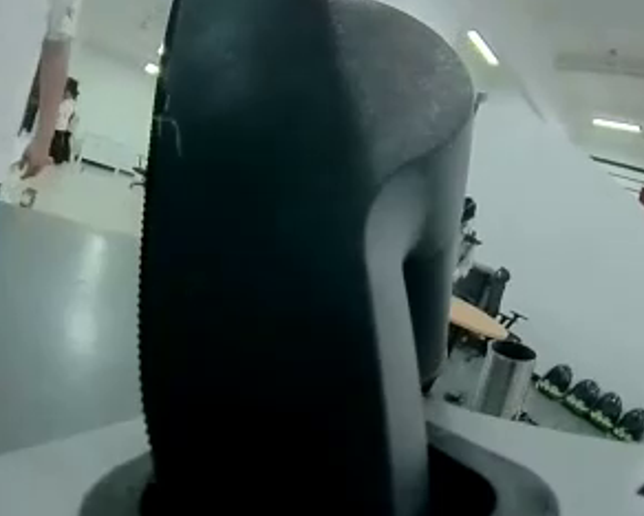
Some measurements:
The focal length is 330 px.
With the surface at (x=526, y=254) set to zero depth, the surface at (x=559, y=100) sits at 2.2 meters.
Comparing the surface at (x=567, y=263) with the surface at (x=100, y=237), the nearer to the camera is the surface at (x=100, y=237).
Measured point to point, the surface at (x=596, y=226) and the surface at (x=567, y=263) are 0.6 meters apart.
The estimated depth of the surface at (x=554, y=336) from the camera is 3.7 meters.
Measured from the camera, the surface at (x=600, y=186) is 3.6 meters away.
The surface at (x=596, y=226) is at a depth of 3.6 meters.
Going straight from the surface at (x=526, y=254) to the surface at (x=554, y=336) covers 1.2 meters.
